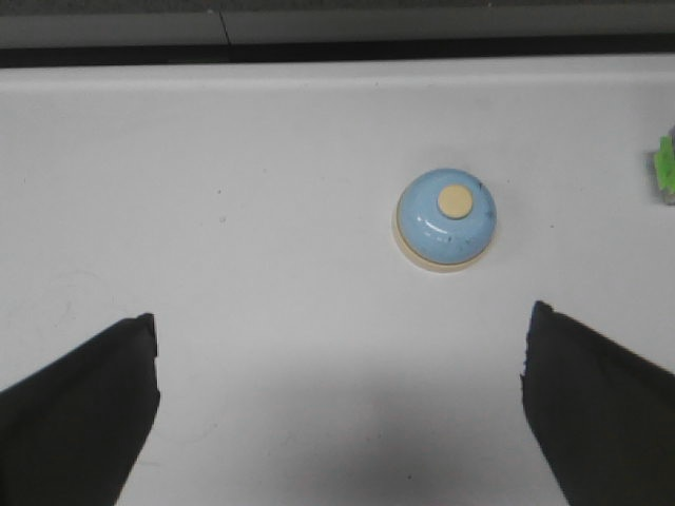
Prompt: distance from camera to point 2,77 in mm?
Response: ~378 millimeters

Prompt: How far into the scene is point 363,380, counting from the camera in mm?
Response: ~306 millimeters

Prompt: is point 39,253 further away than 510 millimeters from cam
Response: No

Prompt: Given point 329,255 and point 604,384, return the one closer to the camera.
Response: Point 604,384

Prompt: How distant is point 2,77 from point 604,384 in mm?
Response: ~433 millimeters

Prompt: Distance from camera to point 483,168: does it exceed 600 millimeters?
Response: No

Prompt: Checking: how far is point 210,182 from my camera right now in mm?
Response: ~349 millimeters

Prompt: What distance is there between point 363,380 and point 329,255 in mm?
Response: ~79 millimeters

